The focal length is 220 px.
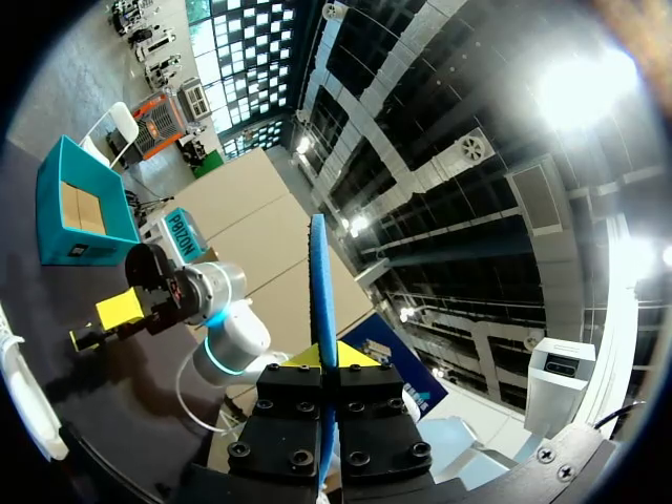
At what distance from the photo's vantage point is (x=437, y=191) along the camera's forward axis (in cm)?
494.3

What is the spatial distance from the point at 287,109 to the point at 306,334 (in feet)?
30.124

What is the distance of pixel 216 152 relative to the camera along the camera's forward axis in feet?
20.879

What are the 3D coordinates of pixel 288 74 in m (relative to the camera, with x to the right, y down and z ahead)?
(-1.676, -6.728, 5.959)

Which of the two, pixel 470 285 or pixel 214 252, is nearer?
pixel 214 252

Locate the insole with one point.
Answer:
(321, 282)

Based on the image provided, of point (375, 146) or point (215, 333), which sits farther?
point (375, 146)

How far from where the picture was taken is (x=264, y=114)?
7.352m

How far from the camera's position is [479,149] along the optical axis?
316.9 cm

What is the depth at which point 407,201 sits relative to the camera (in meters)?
5.506

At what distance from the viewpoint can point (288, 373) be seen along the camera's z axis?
0.264ft

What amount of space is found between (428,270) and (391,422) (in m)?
7.044

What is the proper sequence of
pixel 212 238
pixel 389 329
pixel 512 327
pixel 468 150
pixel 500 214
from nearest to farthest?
pixel 389 329 < pixel 212 238 < pixel 468 150 < pixel 500 214 < pixel 512 327

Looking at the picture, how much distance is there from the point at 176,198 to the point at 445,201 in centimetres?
541.5

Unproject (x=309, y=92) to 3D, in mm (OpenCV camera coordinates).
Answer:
(-842, -5611, 6033)

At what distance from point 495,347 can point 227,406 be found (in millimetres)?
6849

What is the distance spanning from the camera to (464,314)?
5874 mm

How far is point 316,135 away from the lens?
7.332 meters
